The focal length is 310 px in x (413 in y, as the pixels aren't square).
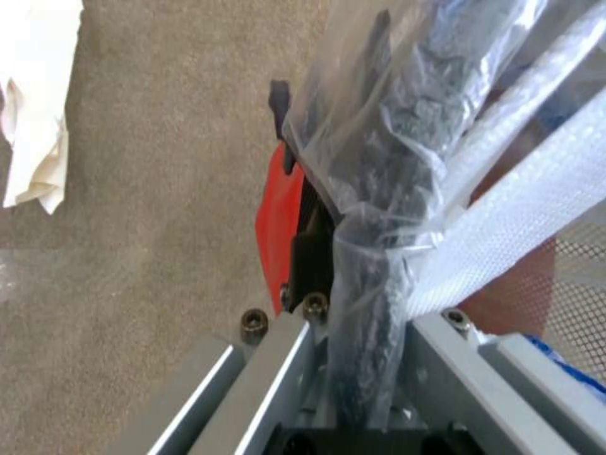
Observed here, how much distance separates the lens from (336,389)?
0.298 ft

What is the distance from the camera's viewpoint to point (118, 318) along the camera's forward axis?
1.273 feet

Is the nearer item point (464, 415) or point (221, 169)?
point (464, 415)

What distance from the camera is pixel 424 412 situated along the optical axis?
0.086 m

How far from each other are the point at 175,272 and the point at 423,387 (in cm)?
38.6

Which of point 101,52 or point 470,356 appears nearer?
point 470,356

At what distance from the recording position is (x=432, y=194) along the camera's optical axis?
78mm

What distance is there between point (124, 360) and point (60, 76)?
0.867 feet

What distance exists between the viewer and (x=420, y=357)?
0.274 ft

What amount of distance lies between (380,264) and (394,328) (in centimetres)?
1.4

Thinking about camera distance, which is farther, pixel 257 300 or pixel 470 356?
pixel 257 300

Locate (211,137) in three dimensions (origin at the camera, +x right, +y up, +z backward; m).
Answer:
(-0.129, 0.096, -0.440)

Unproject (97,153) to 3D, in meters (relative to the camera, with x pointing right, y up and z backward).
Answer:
(-0.256, 0.069, -0.383)

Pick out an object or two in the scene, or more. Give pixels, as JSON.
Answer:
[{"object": "crinkly clear bag", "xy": [372, 209]}]

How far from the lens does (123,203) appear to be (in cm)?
39.3

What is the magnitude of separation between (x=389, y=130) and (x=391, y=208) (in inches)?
0.61

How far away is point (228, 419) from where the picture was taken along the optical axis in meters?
0.065

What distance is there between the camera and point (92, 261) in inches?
14.98
